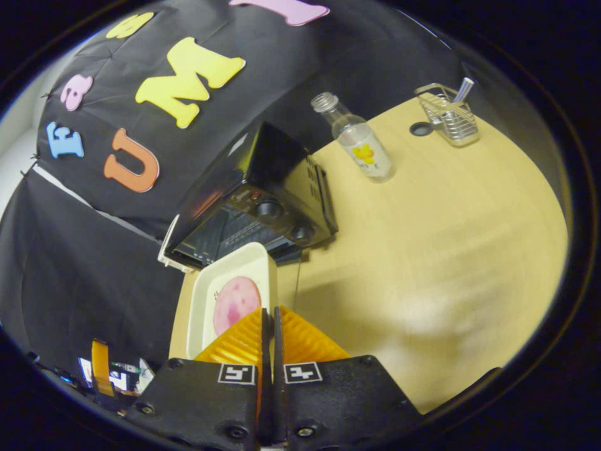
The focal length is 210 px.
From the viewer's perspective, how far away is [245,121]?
21.58 inches

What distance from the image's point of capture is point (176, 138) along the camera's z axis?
55.3 cm

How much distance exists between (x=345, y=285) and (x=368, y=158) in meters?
0.229

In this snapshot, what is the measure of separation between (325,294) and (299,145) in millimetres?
366

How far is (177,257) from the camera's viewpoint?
0.421 metres

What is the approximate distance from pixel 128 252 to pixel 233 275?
110.4 cm

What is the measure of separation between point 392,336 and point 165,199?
944 mm

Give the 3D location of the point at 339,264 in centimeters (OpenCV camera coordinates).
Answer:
(6.6, 7.3, 32.5)

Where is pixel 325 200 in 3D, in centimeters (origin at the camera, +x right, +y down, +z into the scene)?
(4.7, -5.2, 37.3)

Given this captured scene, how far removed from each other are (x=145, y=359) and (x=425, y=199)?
1.487m

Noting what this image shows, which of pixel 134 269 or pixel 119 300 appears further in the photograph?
pixel 134 269

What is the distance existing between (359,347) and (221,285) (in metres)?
0.209

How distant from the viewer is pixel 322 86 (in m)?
0.453

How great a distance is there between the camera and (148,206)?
74.6cm

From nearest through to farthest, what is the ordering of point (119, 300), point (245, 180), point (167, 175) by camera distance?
point (245, 180) < point (167, 175) < point (119, 300)

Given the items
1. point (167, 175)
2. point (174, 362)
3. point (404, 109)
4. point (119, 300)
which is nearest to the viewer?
point (174, 362)

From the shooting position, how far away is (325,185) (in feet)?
1.499

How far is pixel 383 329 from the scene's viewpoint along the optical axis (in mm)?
216

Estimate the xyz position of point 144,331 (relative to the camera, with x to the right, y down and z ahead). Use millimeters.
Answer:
(-896, 728, 761)

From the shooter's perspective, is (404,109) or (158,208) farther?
(158,208)

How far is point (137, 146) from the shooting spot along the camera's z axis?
52.7cm

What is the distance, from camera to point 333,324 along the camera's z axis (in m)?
0.267

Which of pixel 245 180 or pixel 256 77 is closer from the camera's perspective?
pixel 245 180
